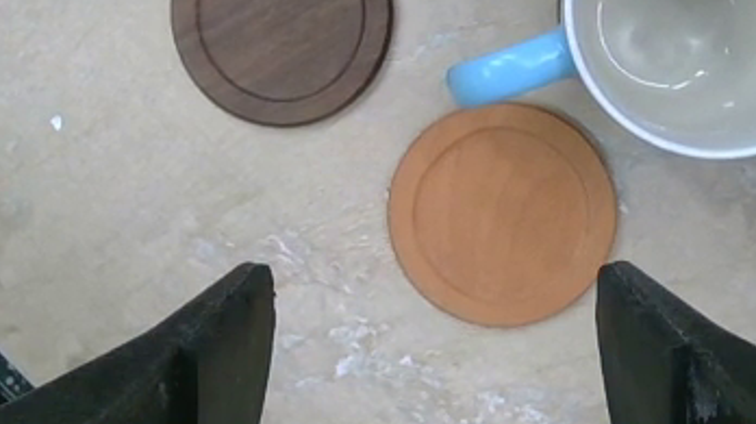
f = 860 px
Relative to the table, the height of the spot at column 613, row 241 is 0 mm.
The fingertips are 195 mm off the table.
